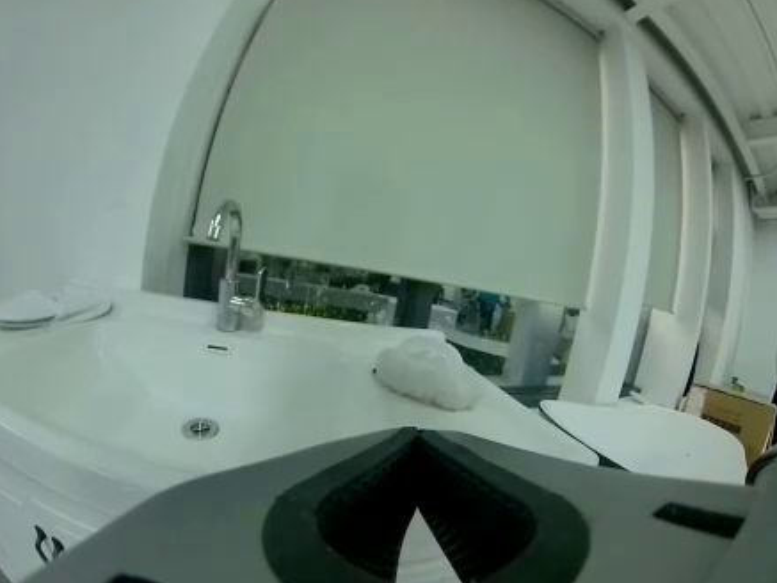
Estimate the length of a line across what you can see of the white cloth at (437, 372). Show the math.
Actual size ~ 17.2 cm
Edge pixels: (379, 354), (481, 387)
Size in pixels = sqrt((481 - 379)**2 + (387 - 354)**2) = 107 px
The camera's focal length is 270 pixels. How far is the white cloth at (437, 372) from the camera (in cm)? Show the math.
Distance from the camera = focal length * actual size / size in pixels = 270 * 17.2 / 107 = 43.4 cm
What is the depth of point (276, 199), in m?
0.700
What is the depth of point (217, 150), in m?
0.622
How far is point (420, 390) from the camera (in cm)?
39.2
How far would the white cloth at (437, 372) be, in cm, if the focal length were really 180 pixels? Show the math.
Distance from the camera = focal length * actual size / size in pixels = 180 * 17.2 / 107 = 28.9 cm
